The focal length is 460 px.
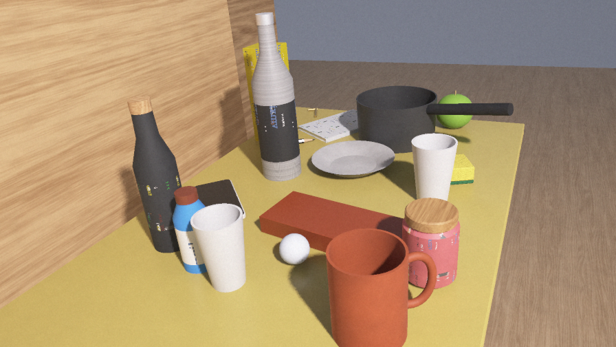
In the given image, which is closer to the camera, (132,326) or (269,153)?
(132,326)

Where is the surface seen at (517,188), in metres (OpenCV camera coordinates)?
(1.152, 0.085, 2.553)

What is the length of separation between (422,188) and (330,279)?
32.7 centimetres

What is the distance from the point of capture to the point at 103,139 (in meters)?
0.955

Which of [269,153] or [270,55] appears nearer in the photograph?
[270,55]

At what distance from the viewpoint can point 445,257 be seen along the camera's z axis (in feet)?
1.823

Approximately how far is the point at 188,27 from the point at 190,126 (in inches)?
9.51

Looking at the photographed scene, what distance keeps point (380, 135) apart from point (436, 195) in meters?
0.242

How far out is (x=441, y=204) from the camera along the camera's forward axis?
1.884 feet

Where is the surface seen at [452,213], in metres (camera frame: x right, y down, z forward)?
(0.173, 0.047, 0.554)

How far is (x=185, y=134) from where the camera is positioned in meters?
1.177

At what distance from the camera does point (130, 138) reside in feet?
3.347

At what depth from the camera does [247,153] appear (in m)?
1.024

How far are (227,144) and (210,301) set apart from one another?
2.619 ft

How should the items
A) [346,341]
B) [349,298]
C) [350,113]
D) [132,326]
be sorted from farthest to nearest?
[350,113], [132,326], [346,341], [349,298]

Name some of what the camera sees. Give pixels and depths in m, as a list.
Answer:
- book [333, 127]: 1.100 m
- cup [433, 164]: 0.717 m
- bottle [155, 175]: 0.644 m
- ball [294, 248]: 0.626 m

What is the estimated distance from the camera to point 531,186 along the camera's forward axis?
2.568 meters

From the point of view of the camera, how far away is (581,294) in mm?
1790
